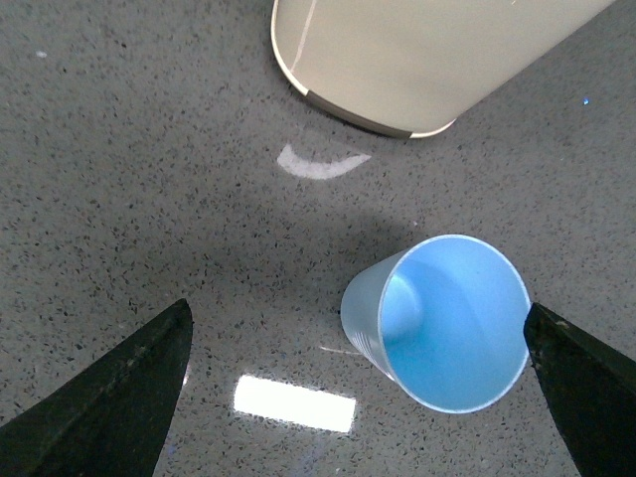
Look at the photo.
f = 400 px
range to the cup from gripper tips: 15.0 centimetres
